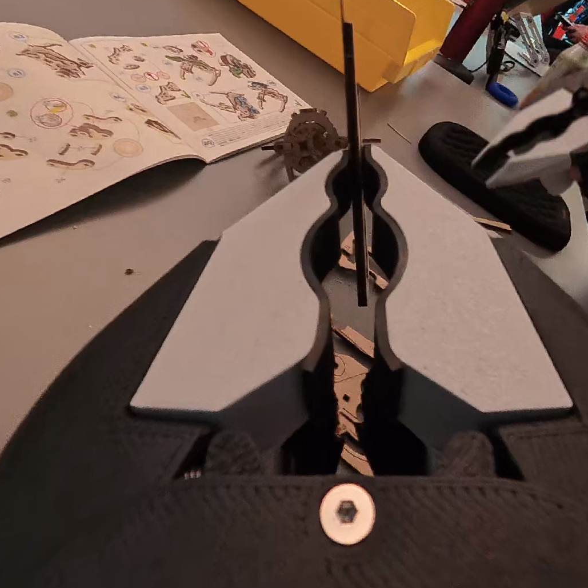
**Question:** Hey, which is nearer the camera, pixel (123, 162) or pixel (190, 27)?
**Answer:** pixel (123, 162)

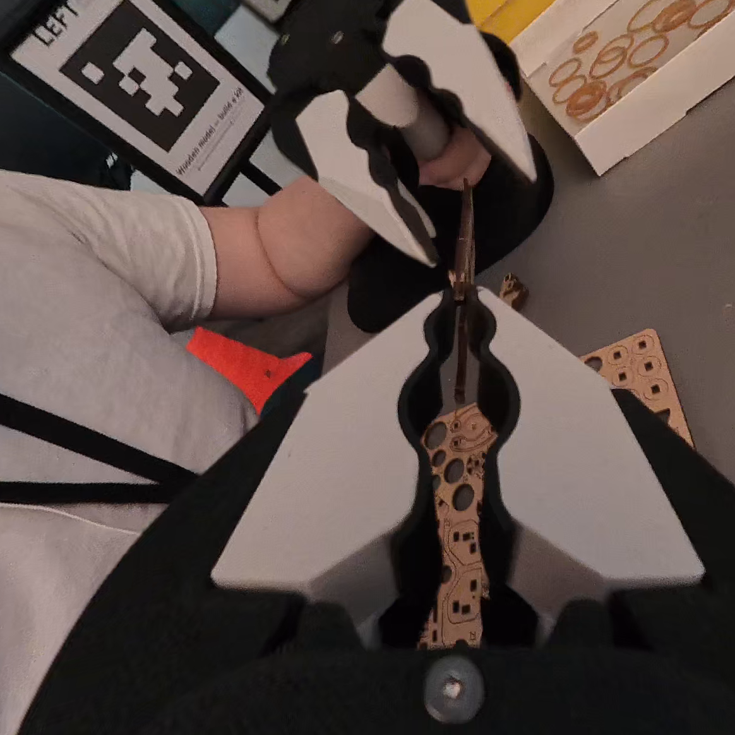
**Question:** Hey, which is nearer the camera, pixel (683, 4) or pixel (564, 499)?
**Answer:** pixel (564, 499)

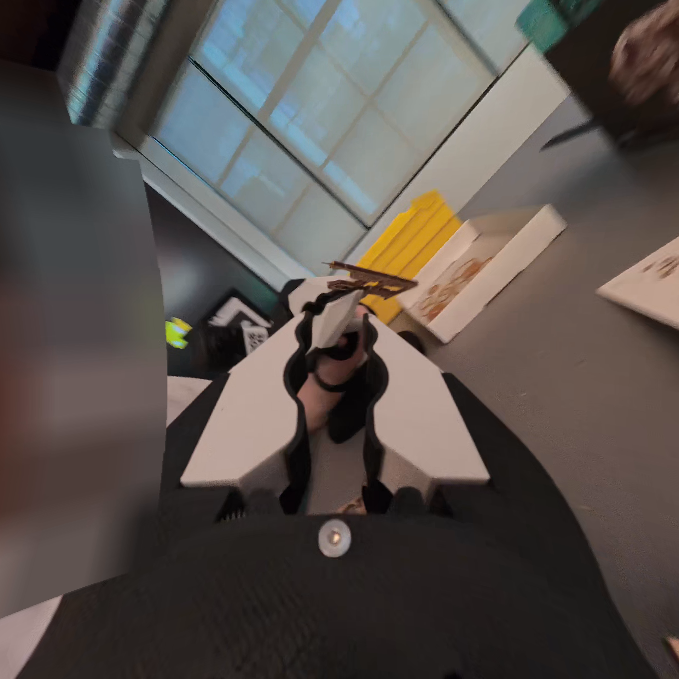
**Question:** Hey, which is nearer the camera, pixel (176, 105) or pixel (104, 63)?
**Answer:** pixel (104, 63)

